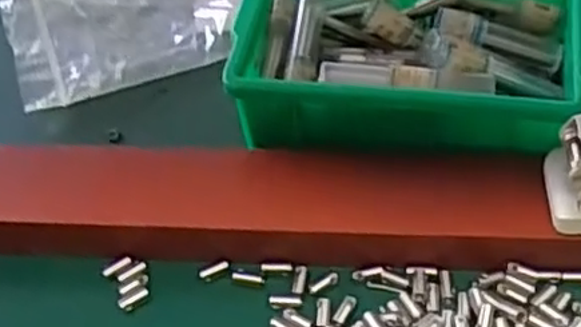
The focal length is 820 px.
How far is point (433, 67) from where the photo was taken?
13.08 inches

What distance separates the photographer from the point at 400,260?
32.4 cm

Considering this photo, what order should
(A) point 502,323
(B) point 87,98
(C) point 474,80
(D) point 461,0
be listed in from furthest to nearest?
(B) point 87,98 > (D) point 461,0 > (C) point 474,80 > (A) point 502,323

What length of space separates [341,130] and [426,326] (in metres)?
0.09

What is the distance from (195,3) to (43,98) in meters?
0.09

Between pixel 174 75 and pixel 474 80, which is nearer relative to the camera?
pixel 474 80

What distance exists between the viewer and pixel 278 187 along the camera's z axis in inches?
13.55

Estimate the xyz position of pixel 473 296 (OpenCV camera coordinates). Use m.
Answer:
(0.070, 0.051, 0.308)

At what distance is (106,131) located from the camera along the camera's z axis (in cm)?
39.2

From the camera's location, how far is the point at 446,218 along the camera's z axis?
1.061ft

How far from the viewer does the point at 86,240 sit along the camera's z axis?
344 mm

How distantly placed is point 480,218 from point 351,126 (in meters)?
0.07

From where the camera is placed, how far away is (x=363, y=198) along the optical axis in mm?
336

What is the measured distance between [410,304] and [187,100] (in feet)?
0.52

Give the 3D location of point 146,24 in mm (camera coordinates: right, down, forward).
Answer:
(-73, -71, 431)

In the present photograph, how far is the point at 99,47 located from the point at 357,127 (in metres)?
0.15

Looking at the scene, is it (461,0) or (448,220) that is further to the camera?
(461,0)

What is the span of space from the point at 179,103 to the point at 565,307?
20.4cm

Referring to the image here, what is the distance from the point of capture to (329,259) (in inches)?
12.93

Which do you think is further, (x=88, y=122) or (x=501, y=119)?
(x=88, y=122)

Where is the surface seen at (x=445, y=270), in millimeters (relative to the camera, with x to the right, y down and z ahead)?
(62, 42, 321)

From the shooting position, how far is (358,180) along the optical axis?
1.118 feet

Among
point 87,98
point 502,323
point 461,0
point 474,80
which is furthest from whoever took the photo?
point 87,98
